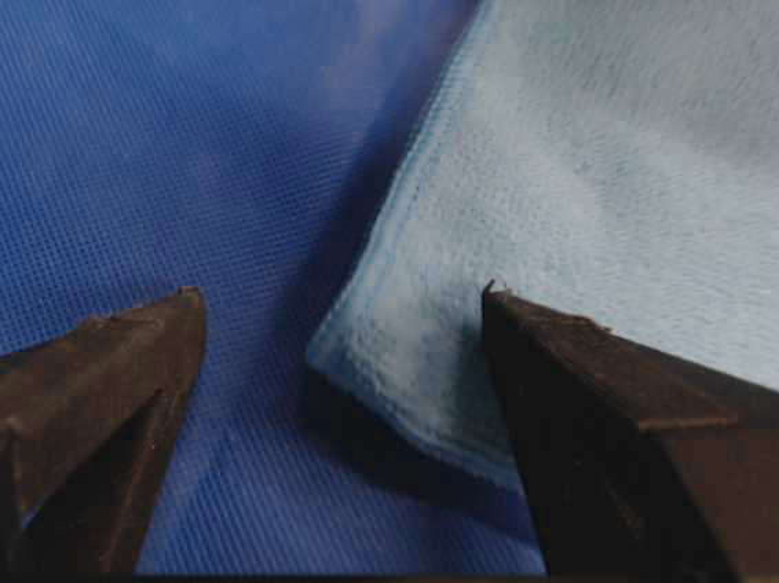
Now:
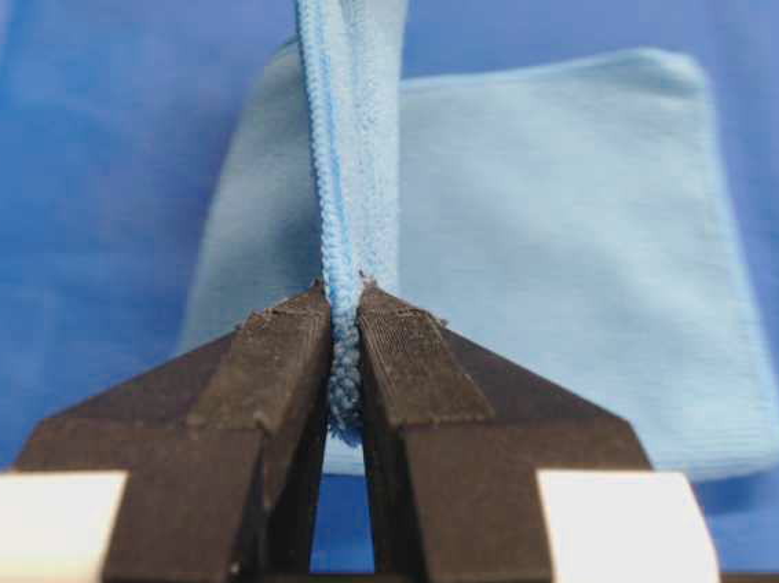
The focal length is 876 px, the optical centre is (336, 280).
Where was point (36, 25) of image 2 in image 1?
out of view
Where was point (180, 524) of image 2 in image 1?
on the gripper
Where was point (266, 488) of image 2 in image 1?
on the gripper
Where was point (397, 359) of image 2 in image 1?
on the gripper
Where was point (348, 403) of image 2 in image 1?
moved
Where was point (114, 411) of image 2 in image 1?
on the gripper
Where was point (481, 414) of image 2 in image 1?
on the gripper
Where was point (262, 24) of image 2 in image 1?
out of view
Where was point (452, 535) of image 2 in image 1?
on the gripper
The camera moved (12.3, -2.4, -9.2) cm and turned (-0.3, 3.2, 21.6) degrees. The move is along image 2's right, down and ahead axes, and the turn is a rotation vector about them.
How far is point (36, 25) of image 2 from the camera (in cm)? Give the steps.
Match in image 1: out of view, so can't triangulate
Depth ≈ 32.4 cm
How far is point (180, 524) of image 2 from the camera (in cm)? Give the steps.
Match in image 1: it moves with the camera, so can't triangulate
Depth ≈ 7.0 cm
